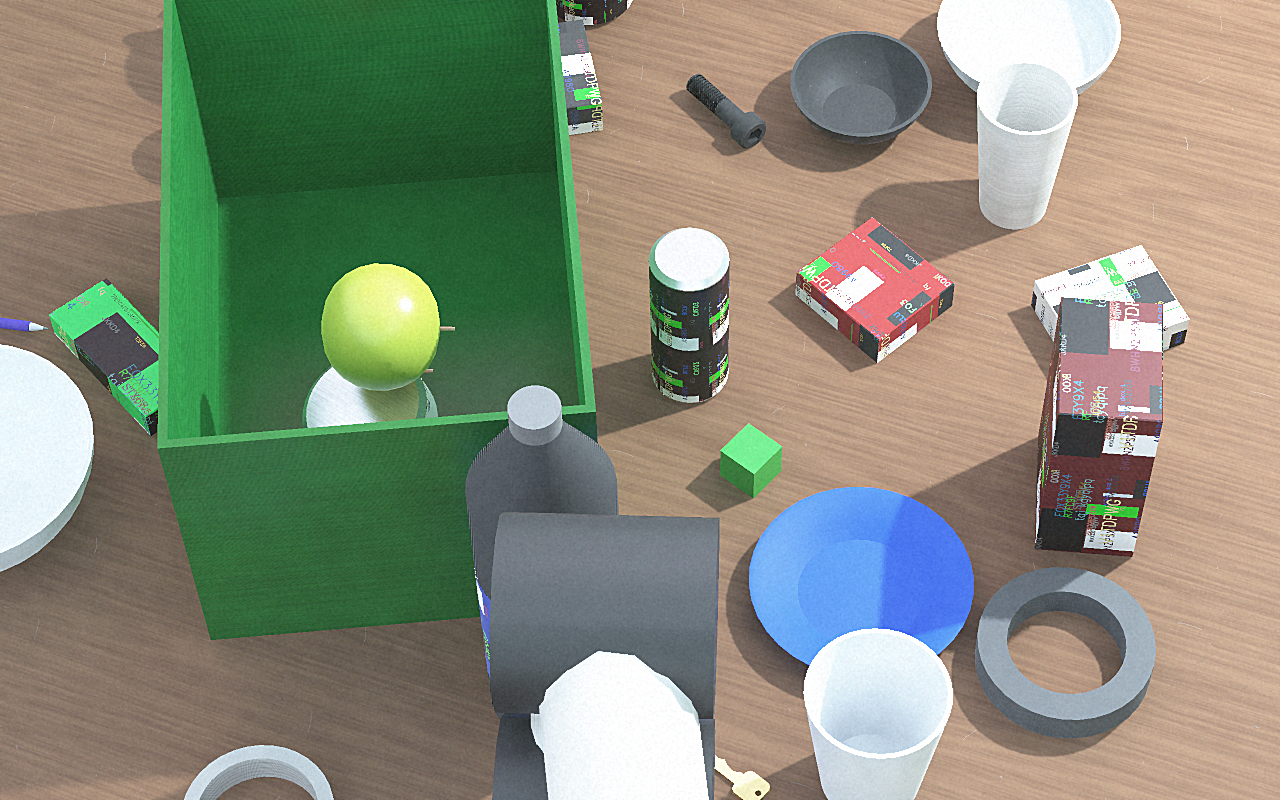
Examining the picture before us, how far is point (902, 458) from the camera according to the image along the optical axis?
75.56 inches

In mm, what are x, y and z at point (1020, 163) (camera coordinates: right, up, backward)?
(265, 165, -1964)

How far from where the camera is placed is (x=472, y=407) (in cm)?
194.8

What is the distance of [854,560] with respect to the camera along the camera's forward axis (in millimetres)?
1867

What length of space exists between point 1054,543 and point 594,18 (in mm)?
567

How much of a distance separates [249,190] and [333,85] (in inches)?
5.03

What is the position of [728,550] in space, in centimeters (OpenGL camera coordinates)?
(5.9, -10.0, -187.9)

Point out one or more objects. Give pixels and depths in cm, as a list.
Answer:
- bolt [728, 112]: 207.9 cm
- cube [750, 460]: 188.5 cm

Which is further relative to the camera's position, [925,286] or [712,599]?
[925,286]

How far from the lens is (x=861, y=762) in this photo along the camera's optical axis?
5.498 ft

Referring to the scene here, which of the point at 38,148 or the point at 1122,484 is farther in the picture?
the point at 38,148

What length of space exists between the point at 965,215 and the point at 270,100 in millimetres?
504

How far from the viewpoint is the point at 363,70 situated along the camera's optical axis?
196.6cm

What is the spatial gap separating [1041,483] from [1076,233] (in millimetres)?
253

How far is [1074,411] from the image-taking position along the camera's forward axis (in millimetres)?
1748

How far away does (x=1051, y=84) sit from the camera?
1.98 m

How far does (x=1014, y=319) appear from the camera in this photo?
1986 millimetres

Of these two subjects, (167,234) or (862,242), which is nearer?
(167,234)
